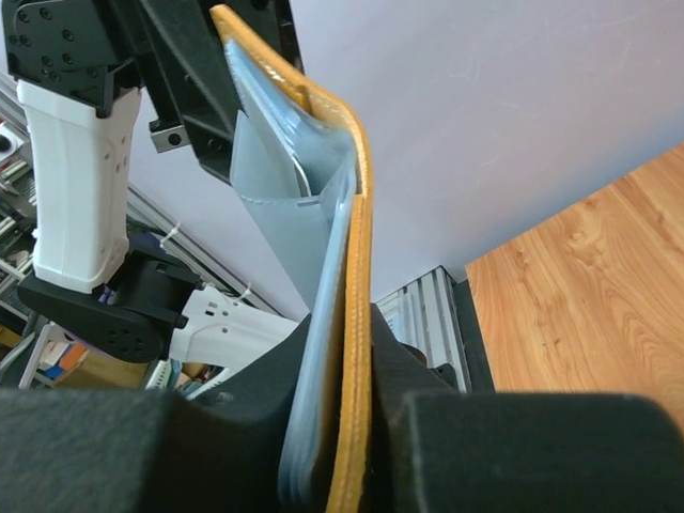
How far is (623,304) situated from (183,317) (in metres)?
0.461

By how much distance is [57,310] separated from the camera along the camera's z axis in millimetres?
400

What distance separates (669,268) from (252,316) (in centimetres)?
44.8

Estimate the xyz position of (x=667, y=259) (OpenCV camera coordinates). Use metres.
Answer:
(0.364, 0.003, 0.491)

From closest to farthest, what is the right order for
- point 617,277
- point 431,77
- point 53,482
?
point 53,482 → point 617,277 → point 431,77

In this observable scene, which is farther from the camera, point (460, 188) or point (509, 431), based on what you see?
point (460, 188)

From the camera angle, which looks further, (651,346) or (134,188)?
(134,188)

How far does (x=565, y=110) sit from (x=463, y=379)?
387 mm

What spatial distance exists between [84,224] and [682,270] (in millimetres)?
572

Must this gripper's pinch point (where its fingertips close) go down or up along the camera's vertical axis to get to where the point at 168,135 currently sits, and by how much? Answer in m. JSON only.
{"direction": "up", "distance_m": 0.077}

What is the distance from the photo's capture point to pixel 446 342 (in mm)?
647

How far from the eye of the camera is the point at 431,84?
0.604 meters

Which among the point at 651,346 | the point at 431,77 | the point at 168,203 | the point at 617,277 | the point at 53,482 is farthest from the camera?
the point at 168,203

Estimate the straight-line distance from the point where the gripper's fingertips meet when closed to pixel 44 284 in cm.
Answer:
34.9

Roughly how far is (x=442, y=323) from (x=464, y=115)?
29.8cm

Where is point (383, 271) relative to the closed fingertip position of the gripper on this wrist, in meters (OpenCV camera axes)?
(0.070, 0.008, 0.641)

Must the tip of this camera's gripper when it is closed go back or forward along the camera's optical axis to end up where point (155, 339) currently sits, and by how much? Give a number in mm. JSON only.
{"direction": "forward", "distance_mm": 265}

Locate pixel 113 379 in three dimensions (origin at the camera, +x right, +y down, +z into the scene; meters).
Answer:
(-1.915, 1.039, 3.959)

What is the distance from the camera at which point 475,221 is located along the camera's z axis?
0.715 meters

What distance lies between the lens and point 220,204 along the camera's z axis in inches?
28.51

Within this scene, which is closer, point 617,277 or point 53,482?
point 53,482

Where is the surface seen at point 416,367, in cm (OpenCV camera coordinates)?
(1.5, 2.2, 9.2)

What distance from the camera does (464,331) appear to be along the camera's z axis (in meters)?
0.651

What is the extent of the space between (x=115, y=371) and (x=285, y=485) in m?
4.433

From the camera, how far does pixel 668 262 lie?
48.7 cm

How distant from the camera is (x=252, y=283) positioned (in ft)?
2.659

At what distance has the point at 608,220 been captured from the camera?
1.924ft
